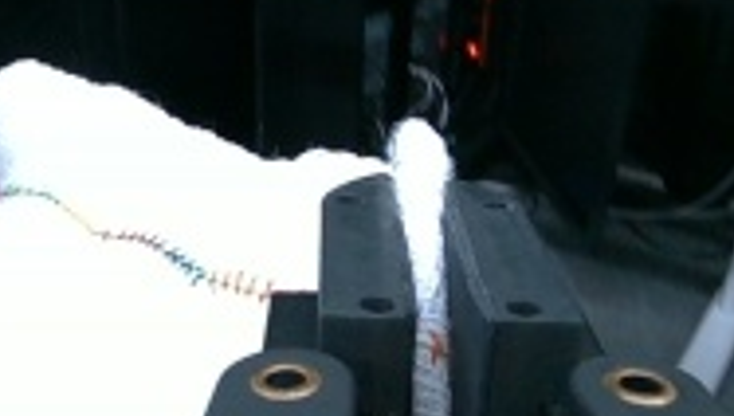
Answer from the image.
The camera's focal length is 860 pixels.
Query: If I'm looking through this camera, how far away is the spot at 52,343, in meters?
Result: 0.151 m
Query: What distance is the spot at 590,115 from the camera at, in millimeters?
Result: 1554 mm
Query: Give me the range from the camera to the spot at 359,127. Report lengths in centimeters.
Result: 162.8 cm
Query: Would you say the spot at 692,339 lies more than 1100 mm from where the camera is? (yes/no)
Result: yes
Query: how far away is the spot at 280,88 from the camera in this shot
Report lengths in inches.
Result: 58.0 in
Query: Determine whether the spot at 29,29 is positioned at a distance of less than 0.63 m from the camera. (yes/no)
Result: no
